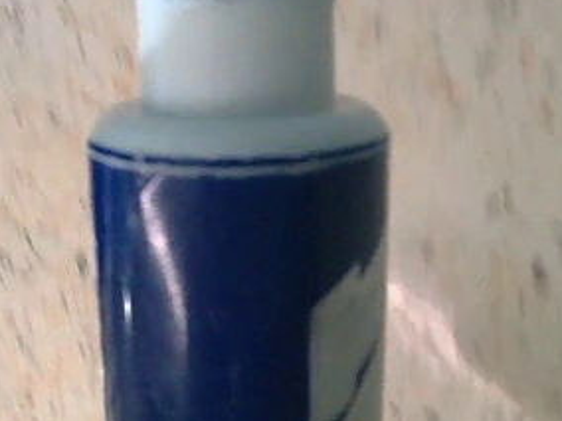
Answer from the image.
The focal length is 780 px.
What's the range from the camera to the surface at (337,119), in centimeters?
approx. 5.0 centimeters
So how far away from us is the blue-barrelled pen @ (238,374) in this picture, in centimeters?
approx. 4.7 centimeters
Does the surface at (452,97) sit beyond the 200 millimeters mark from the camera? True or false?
false
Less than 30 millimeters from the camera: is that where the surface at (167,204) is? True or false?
false
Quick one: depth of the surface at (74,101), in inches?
approx. 6.4 inches
